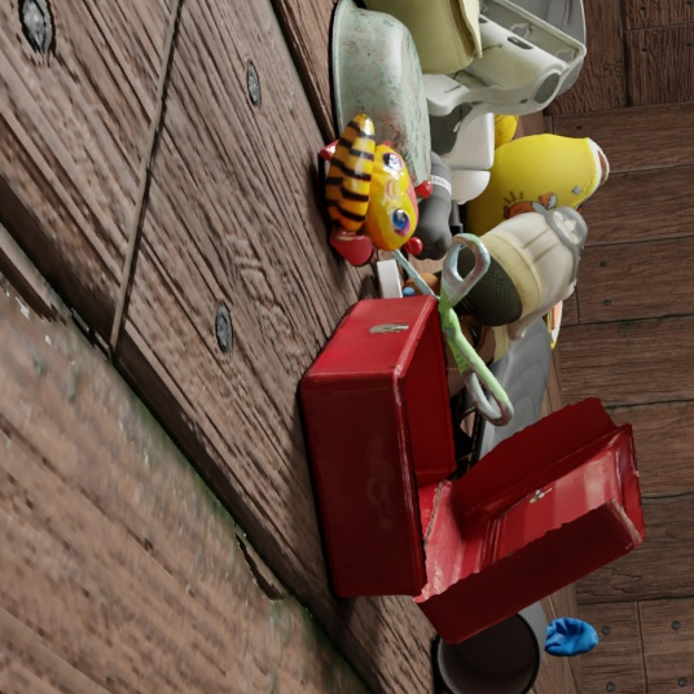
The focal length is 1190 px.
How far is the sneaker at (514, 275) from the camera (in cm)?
95.1
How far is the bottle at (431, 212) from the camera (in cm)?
94.4
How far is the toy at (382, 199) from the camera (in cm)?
68.8
